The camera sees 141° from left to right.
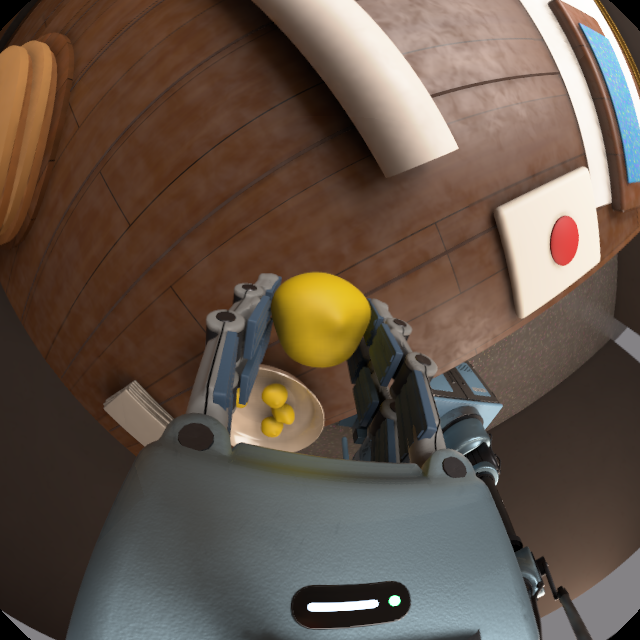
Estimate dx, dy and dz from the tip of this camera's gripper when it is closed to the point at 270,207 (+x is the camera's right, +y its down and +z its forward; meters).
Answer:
(-0.072, -0.178, 0.212)

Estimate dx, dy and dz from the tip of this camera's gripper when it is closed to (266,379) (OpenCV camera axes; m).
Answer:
(-0.103, 0.108, 0.346)

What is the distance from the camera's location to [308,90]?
0.277 m

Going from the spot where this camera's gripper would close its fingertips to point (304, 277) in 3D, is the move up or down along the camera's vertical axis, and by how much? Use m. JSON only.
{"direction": "up", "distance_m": 0.030}

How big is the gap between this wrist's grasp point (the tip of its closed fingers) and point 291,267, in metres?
0.274

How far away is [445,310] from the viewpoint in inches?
17.25

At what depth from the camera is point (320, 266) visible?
1.323 feet

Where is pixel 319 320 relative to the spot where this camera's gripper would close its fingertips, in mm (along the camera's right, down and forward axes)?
(2, -9, -28)

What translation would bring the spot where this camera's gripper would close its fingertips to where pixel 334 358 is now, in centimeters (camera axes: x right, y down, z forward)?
(1.0, 1.1, -1.7)

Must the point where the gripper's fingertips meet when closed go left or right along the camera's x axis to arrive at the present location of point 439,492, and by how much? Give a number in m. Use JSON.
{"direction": "right", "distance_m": 0.029}

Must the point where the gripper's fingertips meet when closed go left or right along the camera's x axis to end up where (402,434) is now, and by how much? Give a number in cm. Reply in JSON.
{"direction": "right", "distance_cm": 3.1}

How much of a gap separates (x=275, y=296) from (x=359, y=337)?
49 mm

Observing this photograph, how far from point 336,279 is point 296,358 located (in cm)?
4.5

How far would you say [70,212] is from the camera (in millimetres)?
329

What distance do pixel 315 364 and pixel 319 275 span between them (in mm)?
45

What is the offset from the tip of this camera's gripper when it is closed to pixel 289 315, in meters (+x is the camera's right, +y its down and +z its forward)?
(-0.012, -0.011, -0.027)

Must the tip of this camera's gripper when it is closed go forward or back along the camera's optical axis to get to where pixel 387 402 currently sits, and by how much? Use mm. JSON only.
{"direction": "back", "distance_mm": 33}

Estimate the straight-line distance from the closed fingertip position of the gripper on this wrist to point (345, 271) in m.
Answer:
0.276

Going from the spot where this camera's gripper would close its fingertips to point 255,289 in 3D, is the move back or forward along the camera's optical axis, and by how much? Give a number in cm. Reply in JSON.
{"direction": "back", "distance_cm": 2.7}

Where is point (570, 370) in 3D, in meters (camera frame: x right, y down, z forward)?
(2.301, 0.464, 1.564)
